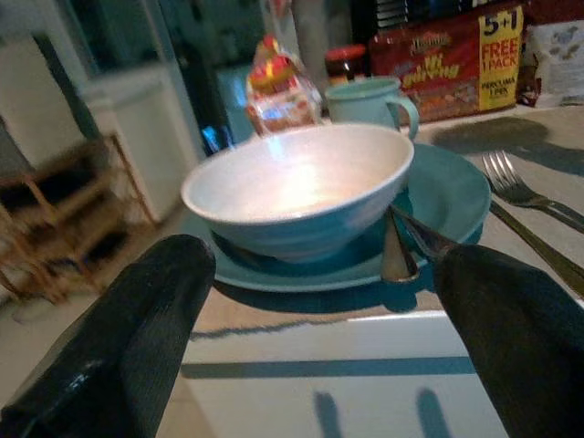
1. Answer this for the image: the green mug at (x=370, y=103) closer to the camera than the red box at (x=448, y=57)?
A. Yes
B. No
A. Yes
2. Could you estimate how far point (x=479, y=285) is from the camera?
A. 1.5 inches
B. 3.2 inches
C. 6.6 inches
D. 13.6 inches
B. 3.2 inches
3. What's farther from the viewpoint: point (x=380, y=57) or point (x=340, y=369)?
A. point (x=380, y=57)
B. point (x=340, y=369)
A. point (x=380, y=57)
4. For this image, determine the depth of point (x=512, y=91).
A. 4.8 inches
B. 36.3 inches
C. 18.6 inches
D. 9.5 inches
C. 18.6 inches
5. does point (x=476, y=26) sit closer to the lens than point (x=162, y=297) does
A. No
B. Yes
A. No
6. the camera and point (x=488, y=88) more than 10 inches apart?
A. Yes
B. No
A. Yes
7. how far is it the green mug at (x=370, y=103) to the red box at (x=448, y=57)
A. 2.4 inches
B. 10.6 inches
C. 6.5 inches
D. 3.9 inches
C. 6.5 inches
